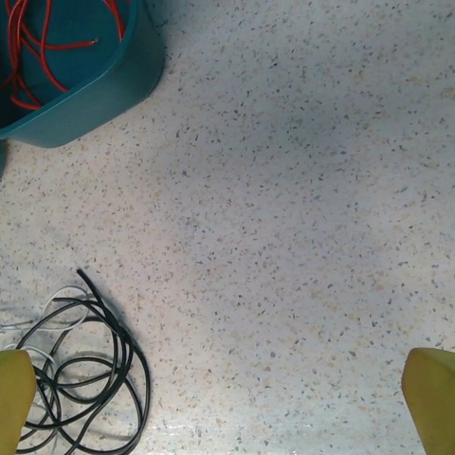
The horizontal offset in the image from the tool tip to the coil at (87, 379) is 9.9 cm left.
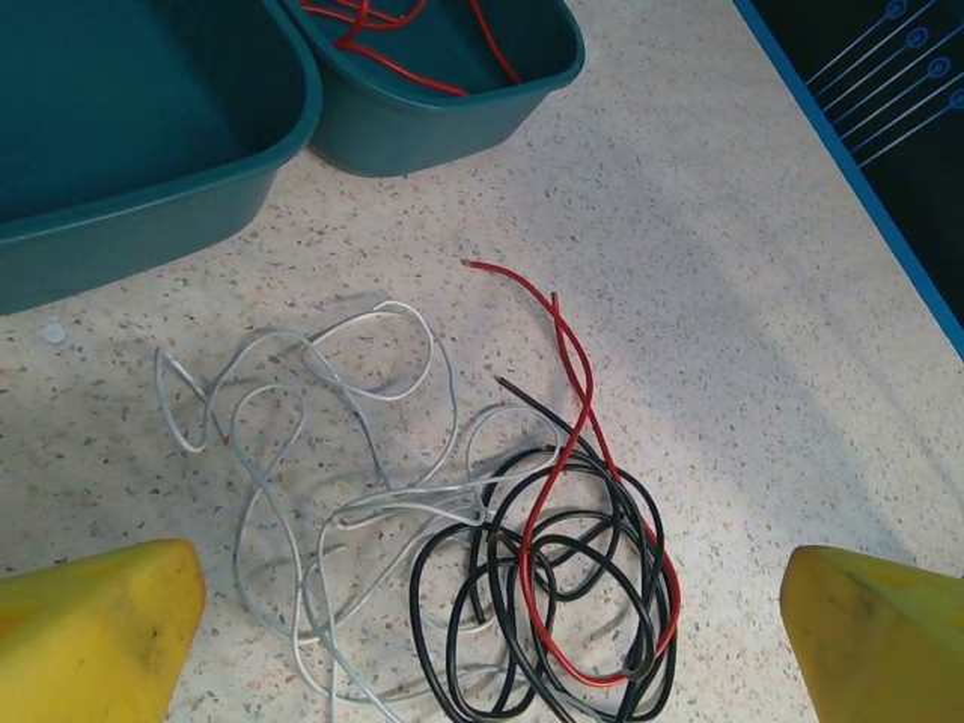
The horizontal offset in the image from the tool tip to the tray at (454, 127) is 1.8 cm left.
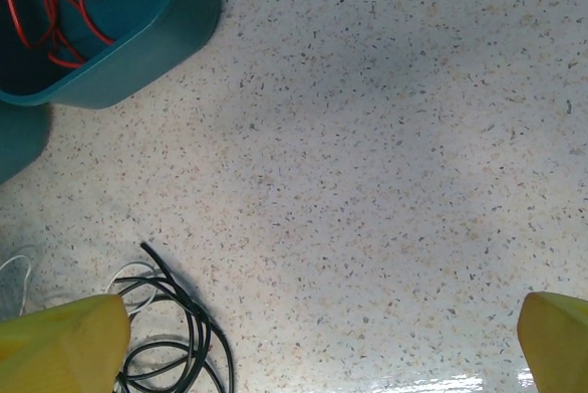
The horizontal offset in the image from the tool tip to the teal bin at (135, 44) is 10.7 cm left.
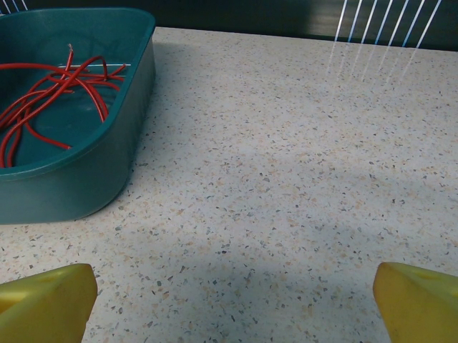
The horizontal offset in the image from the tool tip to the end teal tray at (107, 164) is 7.9 cm left.
